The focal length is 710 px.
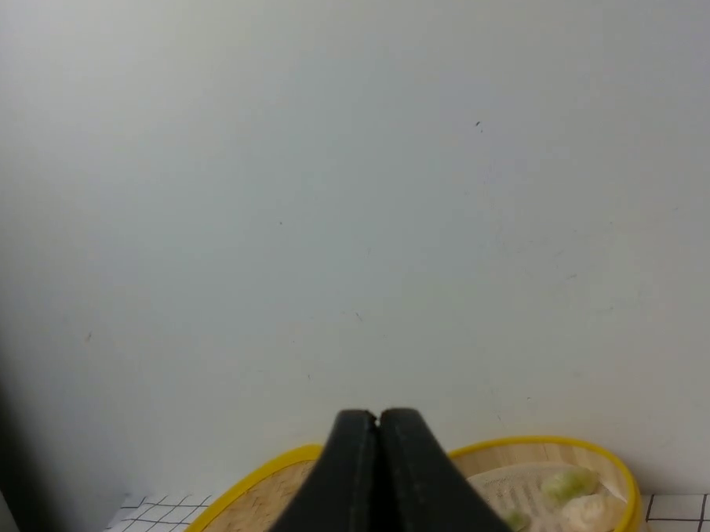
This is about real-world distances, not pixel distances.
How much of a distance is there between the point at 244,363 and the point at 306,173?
283 millimetres

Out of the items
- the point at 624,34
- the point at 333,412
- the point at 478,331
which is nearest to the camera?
the point at 624,34

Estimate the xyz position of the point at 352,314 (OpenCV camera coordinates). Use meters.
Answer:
(-0.003, 0.055, 0.798)

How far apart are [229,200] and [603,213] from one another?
0.41 meters

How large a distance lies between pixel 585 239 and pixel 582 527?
25.5 cm

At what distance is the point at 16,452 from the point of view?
4.087 ft

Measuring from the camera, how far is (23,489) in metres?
1.28

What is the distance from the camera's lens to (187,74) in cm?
78.7

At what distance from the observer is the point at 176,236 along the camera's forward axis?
88.0cm

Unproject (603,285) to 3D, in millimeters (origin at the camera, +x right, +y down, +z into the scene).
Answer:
(228, 18, 655)

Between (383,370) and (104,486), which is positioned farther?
(104,486)

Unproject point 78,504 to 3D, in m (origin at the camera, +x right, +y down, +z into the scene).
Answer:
(-0.474, 0.410, 1.220)

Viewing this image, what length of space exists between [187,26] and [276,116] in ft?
0.45

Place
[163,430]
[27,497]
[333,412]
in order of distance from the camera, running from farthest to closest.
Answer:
1. [27,497]
2. [163,430]
3. [333,412]

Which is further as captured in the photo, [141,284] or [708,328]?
[141,284]

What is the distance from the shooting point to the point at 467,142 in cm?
66.6

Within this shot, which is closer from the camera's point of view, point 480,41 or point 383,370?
point 480,41

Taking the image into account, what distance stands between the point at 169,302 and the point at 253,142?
0.27 m

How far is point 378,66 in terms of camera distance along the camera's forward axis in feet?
2.23

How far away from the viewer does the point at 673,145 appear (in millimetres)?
587

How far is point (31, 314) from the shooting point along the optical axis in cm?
107.5

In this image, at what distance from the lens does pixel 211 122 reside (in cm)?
79.4

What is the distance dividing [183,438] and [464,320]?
499mm
